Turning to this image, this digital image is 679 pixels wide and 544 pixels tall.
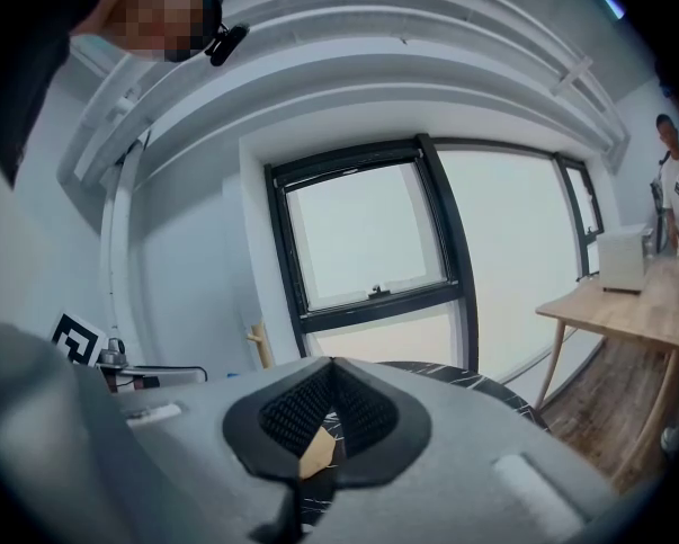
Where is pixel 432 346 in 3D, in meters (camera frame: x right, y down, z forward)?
(0.550, 0.435, 0.885)

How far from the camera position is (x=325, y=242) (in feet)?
3.033

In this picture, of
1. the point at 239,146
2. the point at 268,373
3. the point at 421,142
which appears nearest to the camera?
the point at 268,373

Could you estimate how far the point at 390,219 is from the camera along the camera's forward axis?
2.975 ft

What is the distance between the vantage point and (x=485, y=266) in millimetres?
850

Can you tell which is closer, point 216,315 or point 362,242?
point 216,315

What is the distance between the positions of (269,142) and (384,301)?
0.977 metres

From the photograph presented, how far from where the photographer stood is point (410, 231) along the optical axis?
2.970ft

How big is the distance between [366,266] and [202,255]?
79.5 centimetres

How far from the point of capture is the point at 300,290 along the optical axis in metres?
0.851

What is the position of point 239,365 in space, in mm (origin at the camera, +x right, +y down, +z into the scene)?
(-408, 385, 580)

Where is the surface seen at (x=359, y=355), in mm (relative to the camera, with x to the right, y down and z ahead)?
(117, 472, 903)

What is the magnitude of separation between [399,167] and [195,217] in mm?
1107

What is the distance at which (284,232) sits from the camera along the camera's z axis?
2.786 ft

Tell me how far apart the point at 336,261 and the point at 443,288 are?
1.957ft

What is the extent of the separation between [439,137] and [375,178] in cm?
53.1

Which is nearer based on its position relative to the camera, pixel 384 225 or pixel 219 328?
pixel 219 328

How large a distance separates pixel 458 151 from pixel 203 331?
1.762 metres

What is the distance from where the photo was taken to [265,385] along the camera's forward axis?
67 mm

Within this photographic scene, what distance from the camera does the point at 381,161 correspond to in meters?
0.825

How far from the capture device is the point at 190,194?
23.24 inches

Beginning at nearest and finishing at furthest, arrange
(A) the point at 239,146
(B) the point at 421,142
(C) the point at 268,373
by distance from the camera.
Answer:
1. (C) the point at 268,373
2. (A) the point at 239,146
3. (B) the point at 421,142

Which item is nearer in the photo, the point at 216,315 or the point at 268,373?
the point at 268,373
